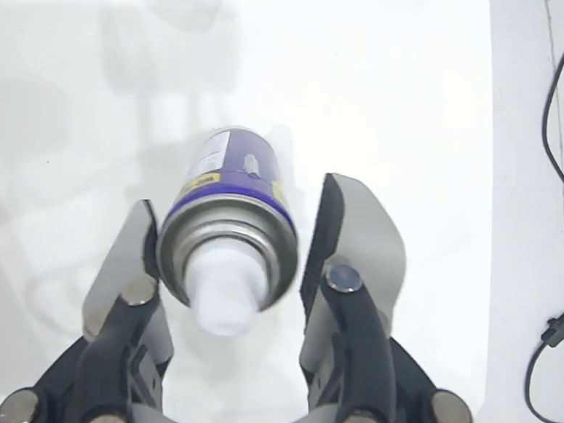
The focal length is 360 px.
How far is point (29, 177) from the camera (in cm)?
19.7
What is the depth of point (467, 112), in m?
0.181
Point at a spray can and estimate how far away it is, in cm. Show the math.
Location: (227, 241)
Edge pixels: (174, 203), (297, 264)
Apparent size = sqrt((297 - 174)^2 + (264 - 203)^2) = 137 px
Physical size ≈ 3.9 cm
Depth = focal length * physical size / apparent size = 360 * 3.9 / 137 = 10.2 cm
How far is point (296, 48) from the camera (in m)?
0.176
